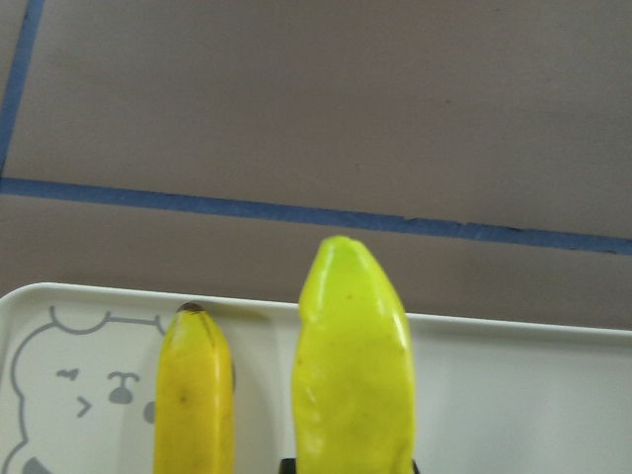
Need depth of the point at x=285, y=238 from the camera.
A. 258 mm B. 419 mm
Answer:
A
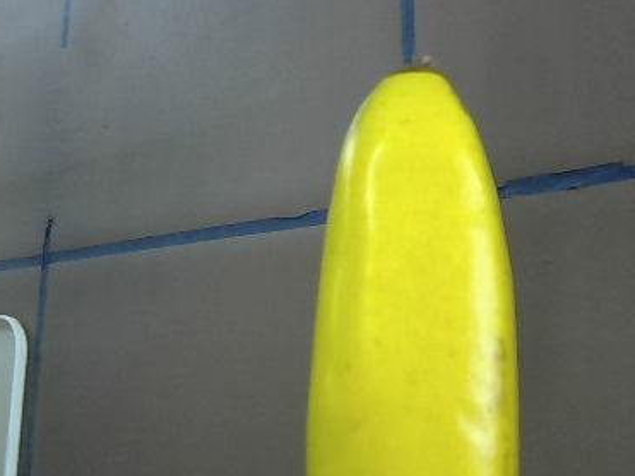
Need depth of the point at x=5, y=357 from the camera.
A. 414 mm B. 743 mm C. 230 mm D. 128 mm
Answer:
B
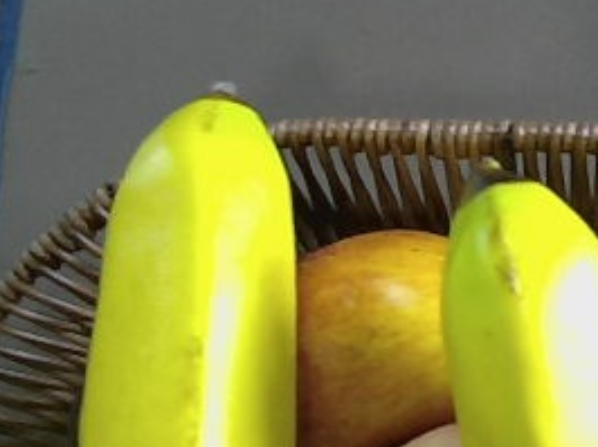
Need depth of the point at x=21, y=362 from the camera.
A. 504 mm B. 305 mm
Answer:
B
